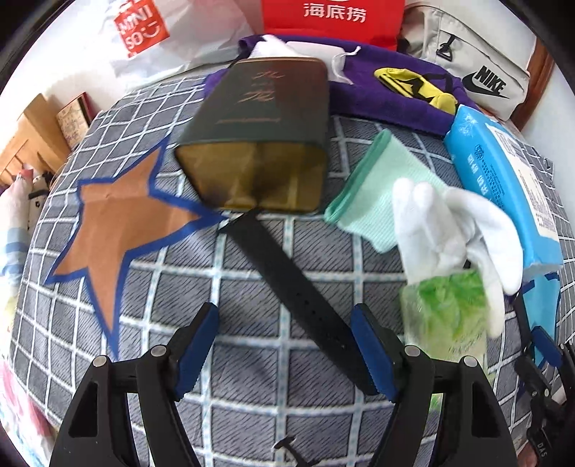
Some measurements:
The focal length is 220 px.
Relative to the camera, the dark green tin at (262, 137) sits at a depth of 8.7 cm.
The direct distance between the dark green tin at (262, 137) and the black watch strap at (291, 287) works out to 8.0 cm.
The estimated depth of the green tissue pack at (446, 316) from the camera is 8.9 cm.
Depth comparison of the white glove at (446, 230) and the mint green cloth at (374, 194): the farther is the mint green cloth.
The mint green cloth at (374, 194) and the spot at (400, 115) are 11.9 cm apart.
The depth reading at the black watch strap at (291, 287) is 12.3 cm.
